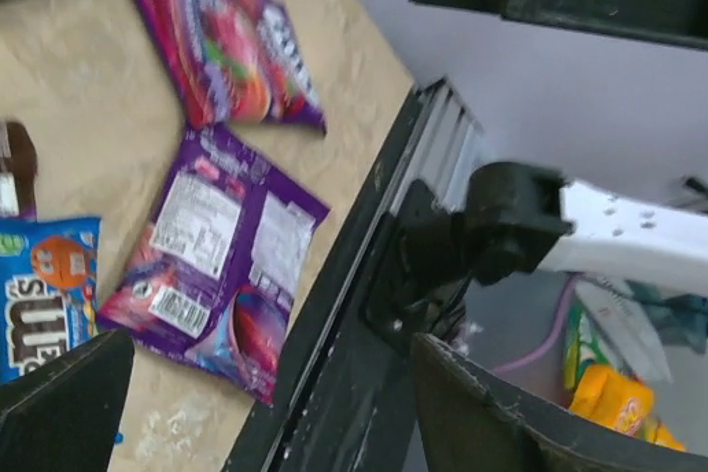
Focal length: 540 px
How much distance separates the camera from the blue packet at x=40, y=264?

27.3 cm.

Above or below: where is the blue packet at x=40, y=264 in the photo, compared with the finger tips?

In the photo, the blue packet at x=40, y=264 is above the finger tips.

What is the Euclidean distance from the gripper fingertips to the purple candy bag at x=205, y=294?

The gap is 18.4 cm.

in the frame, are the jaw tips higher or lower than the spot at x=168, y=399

The jaw tips are higher in the frame.

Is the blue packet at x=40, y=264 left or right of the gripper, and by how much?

12.3 cm to the left, roughly.

